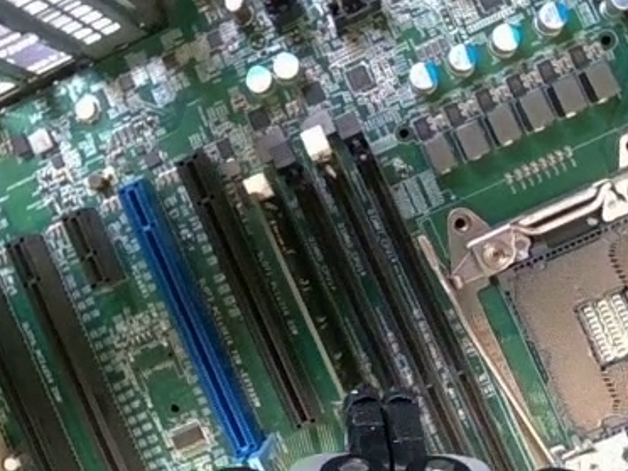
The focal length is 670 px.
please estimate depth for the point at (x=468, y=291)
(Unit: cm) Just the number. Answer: 20.1
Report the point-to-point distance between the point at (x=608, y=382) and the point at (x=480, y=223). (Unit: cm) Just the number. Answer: 6.1
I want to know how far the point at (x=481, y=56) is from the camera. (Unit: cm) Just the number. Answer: 20.0
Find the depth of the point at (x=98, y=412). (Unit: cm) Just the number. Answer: 20.6
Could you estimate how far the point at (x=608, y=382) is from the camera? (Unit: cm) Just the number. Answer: 19.6
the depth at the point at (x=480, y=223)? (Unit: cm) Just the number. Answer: 20.0
